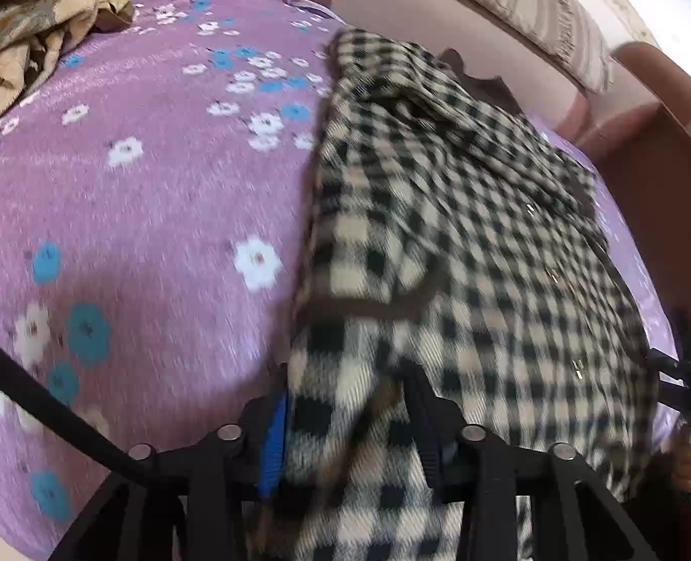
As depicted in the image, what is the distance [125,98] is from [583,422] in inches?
17.13

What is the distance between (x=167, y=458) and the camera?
62 millimetres

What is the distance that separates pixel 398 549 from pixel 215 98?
298 millimetres

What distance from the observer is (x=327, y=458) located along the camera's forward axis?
0.096 metres

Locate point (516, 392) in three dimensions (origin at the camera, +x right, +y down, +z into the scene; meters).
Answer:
(0.098, 0.063, 0.151)

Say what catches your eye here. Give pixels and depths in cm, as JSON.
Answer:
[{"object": "bed", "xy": [127, 218], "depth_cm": 13.2}, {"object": "checked coat", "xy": [456, 238], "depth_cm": 19.7}]

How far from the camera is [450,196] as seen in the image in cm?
22.7

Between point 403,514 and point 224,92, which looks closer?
point 403,514

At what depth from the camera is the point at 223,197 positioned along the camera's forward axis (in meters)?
0.160

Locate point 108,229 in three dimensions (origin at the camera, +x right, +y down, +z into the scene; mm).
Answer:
(-122, -27, 125)

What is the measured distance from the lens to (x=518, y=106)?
40.8 cm

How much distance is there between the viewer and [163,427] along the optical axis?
99 mm

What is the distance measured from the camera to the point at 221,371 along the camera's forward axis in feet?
0.394

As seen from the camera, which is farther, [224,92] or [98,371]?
[224,92]

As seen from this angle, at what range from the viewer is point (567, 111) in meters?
0.590

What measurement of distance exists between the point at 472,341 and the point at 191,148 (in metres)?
0.202

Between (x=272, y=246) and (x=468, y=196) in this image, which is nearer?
(x=272, y=246)

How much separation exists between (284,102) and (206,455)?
250 mm
